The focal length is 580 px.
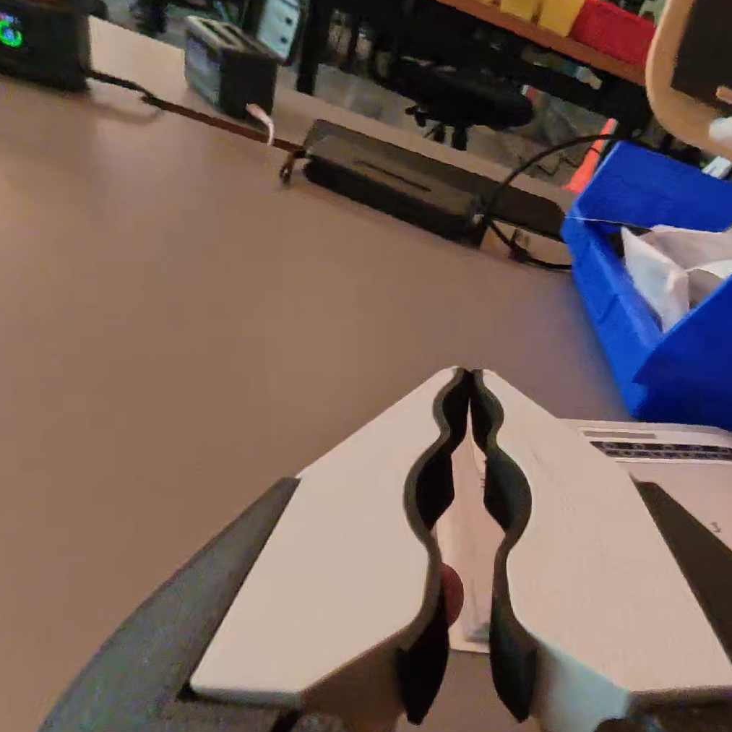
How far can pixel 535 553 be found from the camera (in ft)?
0.250

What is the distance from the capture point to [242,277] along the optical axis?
13.21 inches

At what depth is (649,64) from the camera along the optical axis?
40.3 cm

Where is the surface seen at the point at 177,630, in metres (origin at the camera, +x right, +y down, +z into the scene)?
(-0.022, 0.032, 0.073)

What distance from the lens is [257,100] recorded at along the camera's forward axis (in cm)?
53.1

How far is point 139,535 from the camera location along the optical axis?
0.645ft

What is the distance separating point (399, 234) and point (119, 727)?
1.315ft

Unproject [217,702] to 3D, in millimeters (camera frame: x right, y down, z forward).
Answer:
(-15, 37, 65)

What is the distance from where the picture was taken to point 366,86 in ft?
12.489

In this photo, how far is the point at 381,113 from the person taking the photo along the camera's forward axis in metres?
3.417

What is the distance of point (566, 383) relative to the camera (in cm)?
33.0

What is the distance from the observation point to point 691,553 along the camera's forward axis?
0.072 meters

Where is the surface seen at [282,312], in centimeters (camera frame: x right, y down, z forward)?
(-3.8, -2.5, 31.8)
